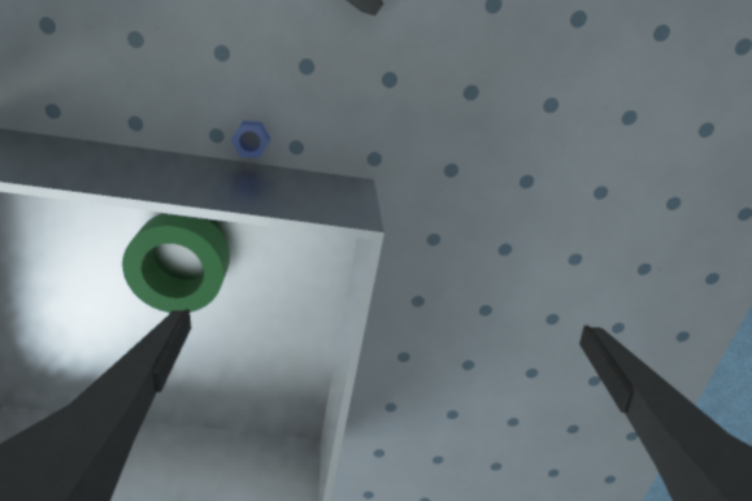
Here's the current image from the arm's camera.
(1) Still short of the roll of tape at x=168, y=286 after the jaws advance 2.4 inches straight ahead? Format: JSON
Solution: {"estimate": true}
(2) Which direction and how far sideways to align the fingertips with the roll of tape at x=168, y=286? Give it in inches. Format: JSON Use signs: + is right.
Solution: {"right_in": -4.2}
(3) Distance from the jaw tips to the bin at x=73, y=314 along the approach axis? Give it in inches. Format: JSON
Solution: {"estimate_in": 5.4}
(4) Depth reading at the nut at x=243, y=147? Give it in inches. Format: JSON
Solution: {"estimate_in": 10.2}
(5) Is the gripper pointing at point x=598, y=70 tightly enough, meaning within 2 inches? Format: JSON
Solution: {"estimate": false}
